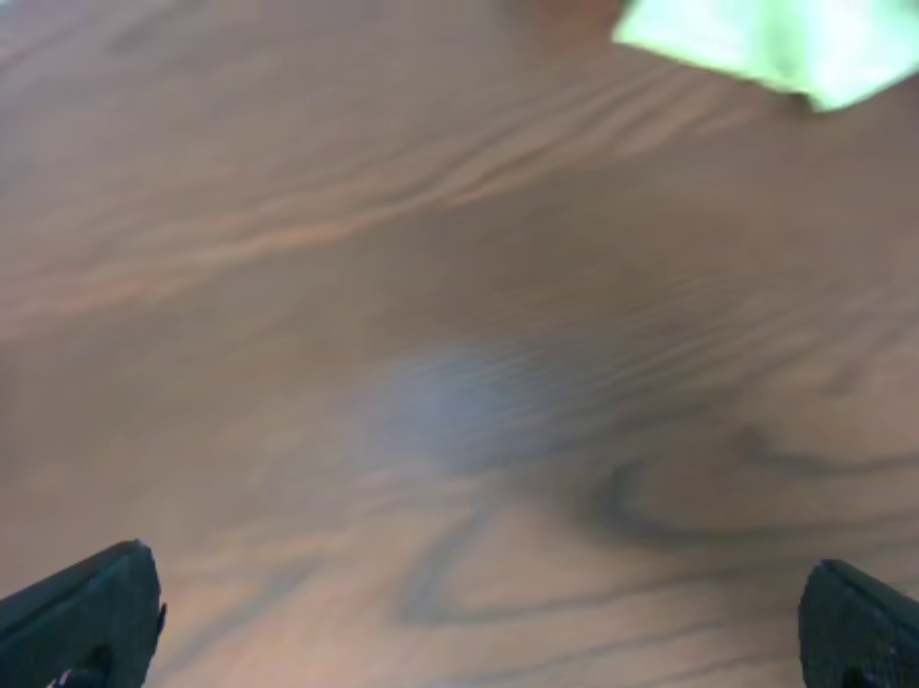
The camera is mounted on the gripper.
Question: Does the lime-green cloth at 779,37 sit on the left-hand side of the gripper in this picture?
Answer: No

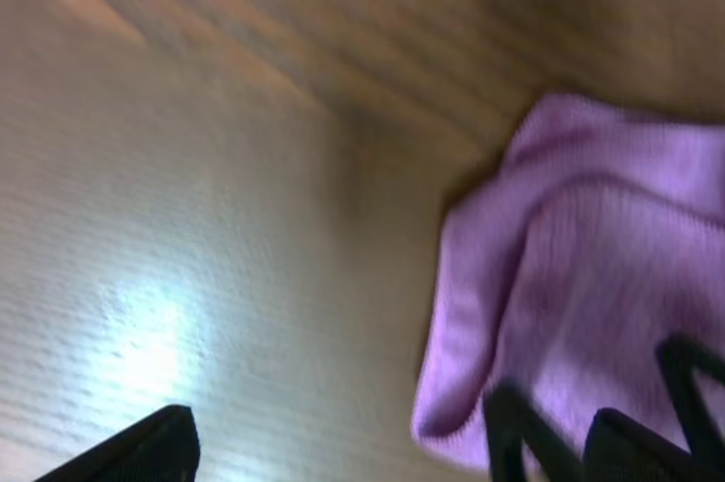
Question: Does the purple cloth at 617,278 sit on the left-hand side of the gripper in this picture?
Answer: No

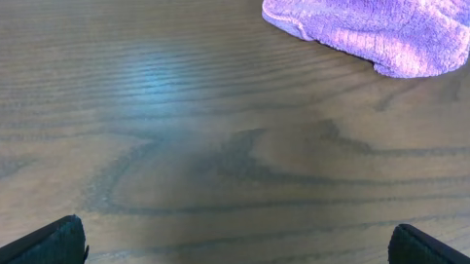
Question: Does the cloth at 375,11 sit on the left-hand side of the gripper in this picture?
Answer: No

